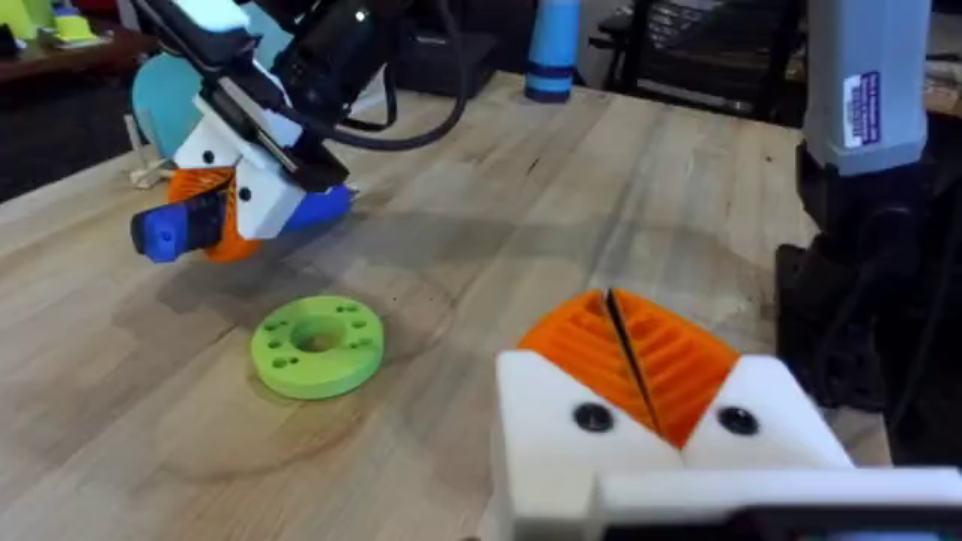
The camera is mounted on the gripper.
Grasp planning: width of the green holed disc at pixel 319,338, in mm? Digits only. 89
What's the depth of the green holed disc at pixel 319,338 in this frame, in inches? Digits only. 16
